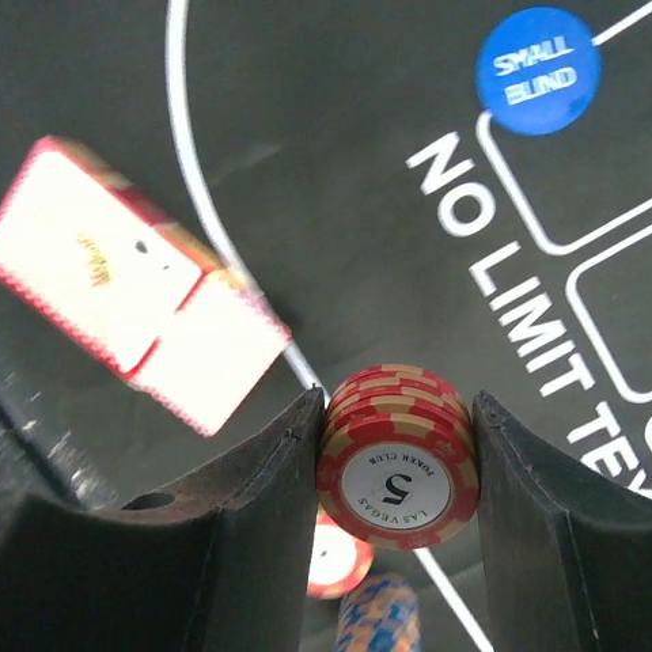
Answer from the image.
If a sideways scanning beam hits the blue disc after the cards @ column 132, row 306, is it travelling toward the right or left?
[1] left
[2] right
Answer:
2
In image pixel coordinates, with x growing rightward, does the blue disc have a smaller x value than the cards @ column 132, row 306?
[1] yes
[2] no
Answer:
2
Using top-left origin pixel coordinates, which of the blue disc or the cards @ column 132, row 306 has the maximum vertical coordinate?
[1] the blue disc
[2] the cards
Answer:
2
